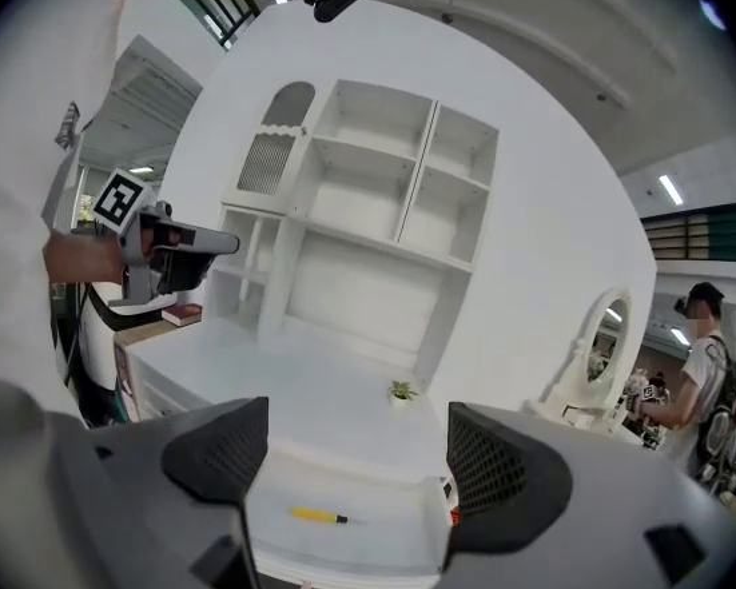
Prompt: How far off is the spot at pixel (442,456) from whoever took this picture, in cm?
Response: ~43 cm

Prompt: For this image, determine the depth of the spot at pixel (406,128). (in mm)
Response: ~832 mm

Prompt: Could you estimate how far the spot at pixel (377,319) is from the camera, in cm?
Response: ~97 cm

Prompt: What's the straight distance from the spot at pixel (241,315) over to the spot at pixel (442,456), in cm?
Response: ~102 cm

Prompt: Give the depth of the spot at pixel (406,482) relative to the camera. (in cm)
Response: ~40 cm

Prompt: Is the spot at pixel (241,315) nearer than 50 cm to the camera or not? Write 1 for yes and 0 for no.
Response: 0

